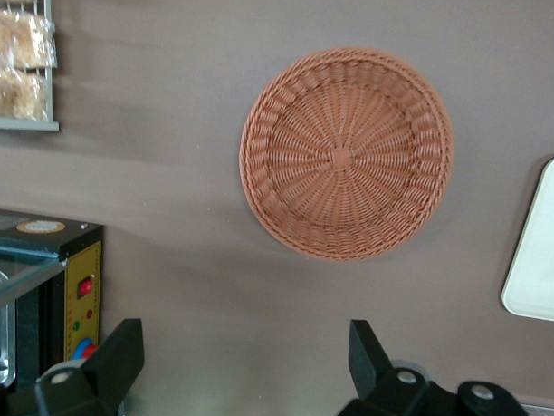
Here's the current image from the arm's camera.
Q1. How much distance separates the camera from the basket at (346,153) in millimetres? Roughly is fine. Use a full sentence.
A1. The depth of the basket at (346,153) is 521 millimetres.

Q2. Where in the image can you see any tray?
A2. (539,252)

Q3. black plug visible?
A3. No.

